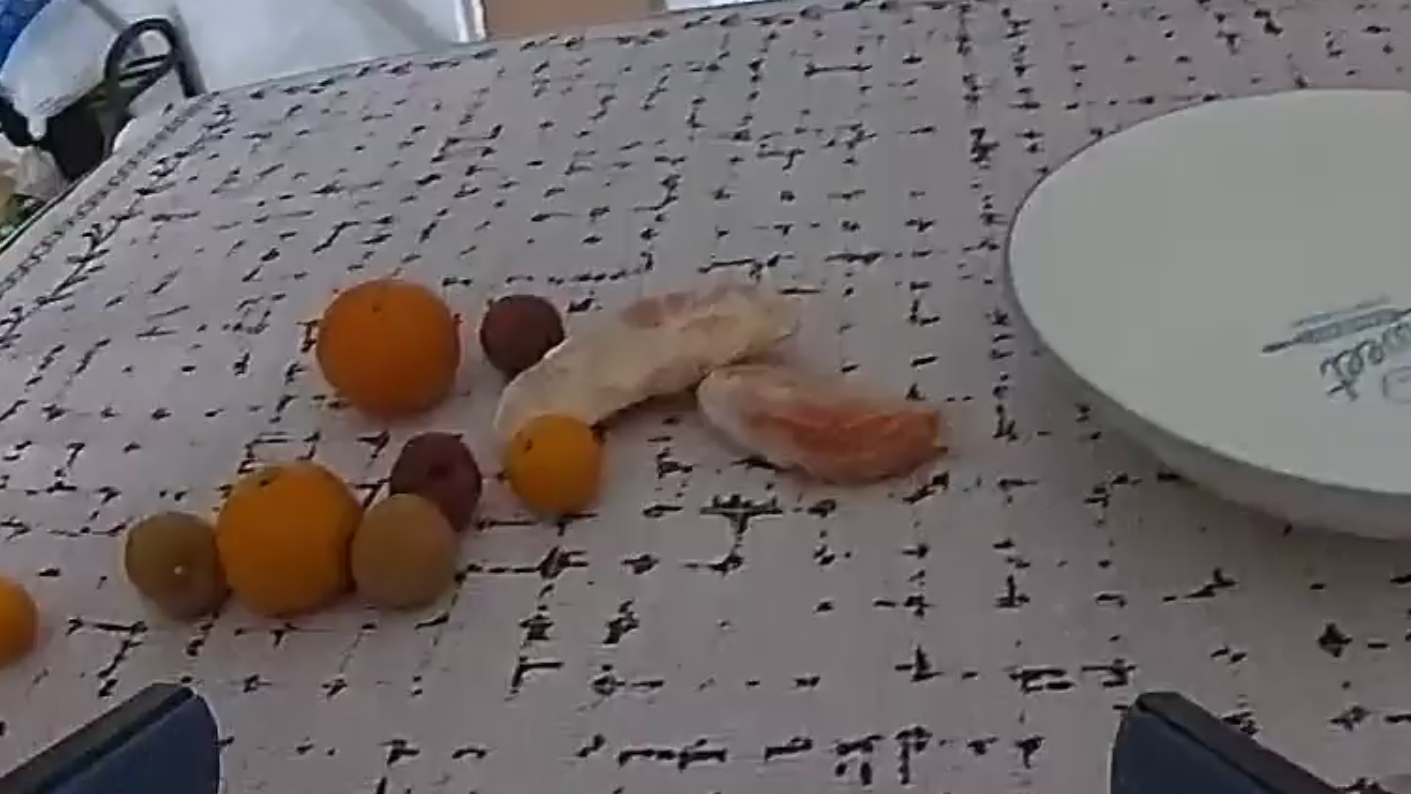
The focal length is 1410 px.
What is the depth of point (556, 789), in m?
0.27
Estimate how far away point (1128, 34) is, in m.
0.55
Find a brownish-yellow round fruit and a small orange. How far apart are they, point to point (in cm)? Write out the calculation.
Brownish-yellow round fruit: at (404, 552), depth ≈ 32.8 cm
Small orange: at (289, 519), depth ≈ 33.2 cm
Difference across the image ≈ 3.0 cm
Depth difference = 33.2 - 32.8 = 0.4 cm
Distance = √(difference across the image² + depth difference²) = √(3.0² + 0.4²) = 3.0 cm
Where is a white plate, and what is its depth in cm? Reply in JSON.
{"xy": [1393, 316], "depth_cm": 34.7}
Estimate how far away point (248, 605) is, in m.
0.35
